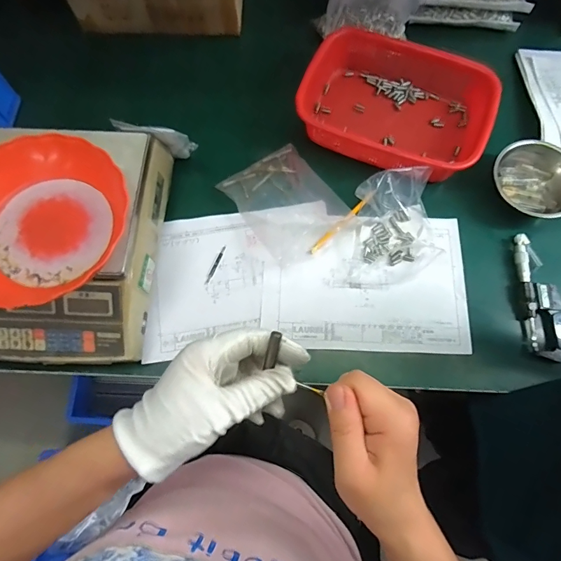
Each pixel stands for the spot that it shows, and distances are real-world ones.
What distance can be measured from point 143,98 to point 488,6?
65.3 cm

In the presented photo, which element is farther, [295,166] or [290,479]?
[295,166]

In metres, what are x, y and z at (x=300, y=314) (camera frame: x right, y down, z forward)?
(0.029, 0.049, 0.554)

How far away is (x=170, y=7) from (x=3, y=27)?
354mm

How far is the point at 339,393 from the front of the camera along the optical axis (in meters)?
0.247

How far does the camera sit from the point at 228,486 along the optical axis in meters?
0.369

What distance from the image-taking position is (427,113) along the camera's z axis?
0.633 meters

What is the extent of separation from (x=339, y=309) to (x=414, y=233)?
0.541 ft

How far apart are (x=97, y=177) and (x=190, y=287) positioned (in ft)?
0.629

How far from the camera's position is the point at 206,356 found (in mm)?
258

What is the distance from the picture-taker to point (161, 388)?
254 mm

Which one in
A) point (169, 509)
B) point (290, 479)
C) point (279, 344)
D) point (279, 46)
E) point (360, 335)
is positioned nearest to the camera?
point (279, 344)

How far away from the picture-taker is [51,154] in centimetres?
47.0

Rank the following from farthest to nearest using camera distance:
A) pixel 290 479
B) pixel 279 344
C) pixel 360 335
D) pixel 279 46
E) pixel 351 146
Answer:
pixel 279 46, pixel 351 146, pixel 360 335, pixel 290 479, pixel 279 344

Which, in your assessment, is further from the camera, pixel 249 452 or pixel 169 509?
pixel 249 452

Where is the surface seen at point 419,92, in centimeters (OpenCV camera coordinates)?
(23.4, -31.5, 64.3)

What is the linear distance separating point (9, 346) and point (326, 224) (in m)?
0.456

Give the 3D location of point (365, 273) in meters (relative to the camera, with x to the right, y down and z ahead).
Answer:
(0.126, -0.010, 0.571)

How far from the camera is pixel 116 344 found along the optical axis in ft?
1.646

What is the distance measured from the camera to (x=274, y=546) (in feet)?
0.967

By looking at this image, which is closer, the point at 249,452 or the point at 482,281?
the point at 249,452

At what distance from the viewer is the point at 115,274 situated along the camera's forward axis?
1.549 feet

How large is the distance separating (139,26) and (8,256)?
486 millimetres
